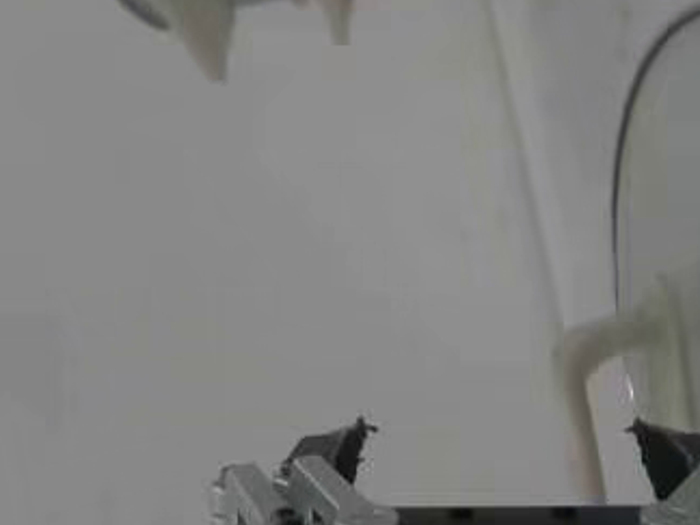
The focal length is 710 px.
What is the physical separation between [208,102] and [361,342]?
24.4 cm

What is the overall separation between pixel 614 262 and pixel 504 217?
229mm

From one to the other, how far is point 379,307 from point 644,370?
0.280m

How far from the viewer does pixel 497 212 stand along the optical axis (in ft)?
2.023

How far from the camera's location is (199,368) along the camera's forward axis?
60.9 cm

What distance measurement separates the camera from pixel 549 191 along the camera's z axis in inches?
19.95

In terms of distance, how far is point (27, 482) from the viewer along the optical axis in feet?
1.977

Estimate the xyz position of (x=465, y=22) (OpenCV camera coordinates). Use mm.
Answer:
(106, -217, 640)

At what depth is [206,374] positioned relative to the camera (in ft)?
1.996

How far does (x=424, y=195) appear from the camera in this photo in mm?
625

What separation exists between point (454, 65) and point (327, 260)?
0.685ft

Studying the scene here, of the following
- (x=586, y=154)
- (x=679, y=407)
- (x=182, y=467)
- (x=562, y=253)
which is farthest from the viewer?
(x=182, y=467)

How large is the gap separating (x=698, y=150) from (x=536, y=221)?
1.015ft

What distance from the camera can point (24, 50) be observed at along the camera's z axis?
65.1 cm

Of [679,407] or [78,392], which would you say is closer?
[679,407]

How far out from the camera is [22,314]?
621mm

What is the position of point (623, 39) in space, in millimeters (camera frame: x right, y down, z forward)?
(129, -105, 320)

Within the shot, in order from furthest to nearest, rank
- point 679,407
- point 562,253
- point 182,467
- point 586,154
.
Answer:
point 182,467 → point 562,253 → point 586,154 → point 679,407

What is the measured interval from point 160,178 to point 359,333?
0.696 ft

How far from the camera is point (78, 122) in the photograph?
641 millimetres

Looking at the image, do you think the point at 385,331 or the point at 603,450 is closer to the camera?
the point at 603,450

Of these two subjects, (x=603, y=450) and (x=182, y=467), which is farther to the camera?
(x=182, y=467)

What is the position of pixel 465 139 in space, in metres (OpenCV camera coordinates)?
(0.104, -0.109, 0.627)
